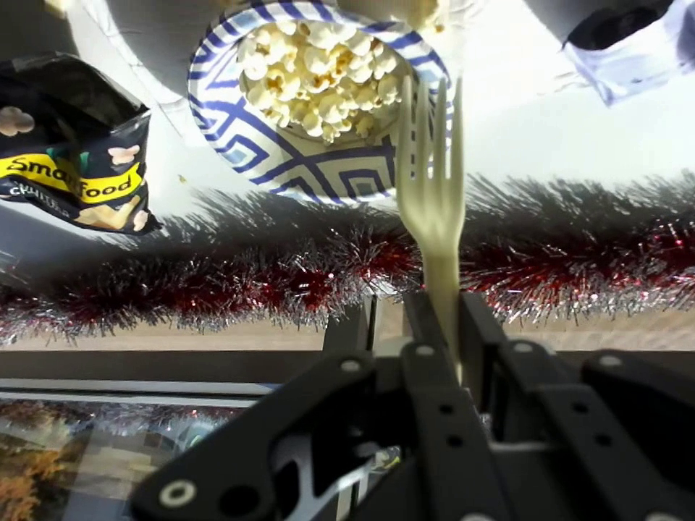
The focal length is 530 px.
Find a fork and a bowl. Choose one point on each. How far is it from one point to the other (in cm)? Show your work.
Fork: at (435, 217), depth ≈ 16.9 cm
Bowl: at (297, 163), depth ≈ 35.6 cm
Gap in the image plane ≈ 8.2 cm
Depth gap = 35.6 - 16.9 = 18.7 cm
Straight-line distance = sqrt(gap in the image plane^2 + depth gap^2) = sqrt(8.2^2 + 18.7^2) = 20.4 cm
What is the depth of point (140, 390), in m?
0.784
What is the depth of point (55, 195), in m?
0.370
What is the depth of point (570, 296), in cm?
42.9
